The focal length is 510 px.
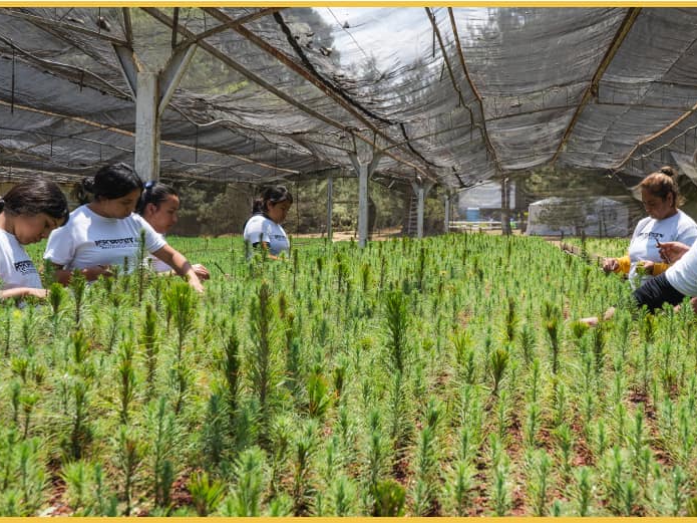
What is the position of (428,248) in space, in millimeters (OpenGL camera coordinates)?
(1098, 177, -6820)

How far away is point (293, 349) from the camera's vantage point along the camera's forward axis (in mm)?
1637

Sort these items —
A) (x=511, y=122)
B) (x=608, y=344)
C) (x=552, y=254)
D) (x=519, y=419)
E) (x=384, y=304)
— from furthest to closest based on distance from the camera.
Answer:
(x=511, y=122)
(x=552, y=254)
(x=384, y=304)
(x=608, y=344)
(x=519, y=419)

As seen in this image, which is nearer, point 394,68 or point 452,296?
point 452,296

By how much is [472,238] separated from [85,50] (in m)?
7.38

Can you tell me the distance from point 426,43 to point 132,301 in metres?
5.50

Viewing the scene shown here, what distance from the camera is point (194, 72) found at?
26.7 feet

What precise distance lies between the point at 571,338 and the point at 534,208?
111 feet

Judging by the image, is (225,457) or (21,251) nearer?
(225,457)

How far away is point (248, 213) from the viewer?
102 ft

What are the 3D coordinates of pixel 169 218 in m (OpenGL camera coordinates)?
(-1.53, 0.37, -4.55)

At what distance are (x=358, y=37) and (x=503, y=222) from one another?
28.3 m

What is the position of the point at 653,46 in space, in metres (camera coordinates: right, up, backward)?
(4.44, 3.13, -7.00)

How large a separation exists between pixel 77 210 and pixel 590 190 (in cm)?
3189

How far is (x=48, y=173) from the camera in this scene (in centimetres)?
2501

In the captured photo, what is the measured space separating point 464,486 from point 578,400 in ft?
2.09

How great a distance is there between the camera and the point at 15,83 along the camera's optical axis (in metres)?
9.47

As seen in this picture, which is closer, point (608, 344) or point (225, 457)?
point (225, 457)

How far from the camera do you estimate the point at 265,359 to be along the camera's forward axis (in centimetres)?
146

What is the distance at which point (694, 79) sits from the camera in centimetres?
833

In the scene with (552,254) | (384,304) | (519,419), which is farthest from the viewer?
(552,254)

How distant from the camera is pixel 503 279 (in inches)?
155

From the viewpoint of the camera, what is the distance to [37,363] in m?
1.55
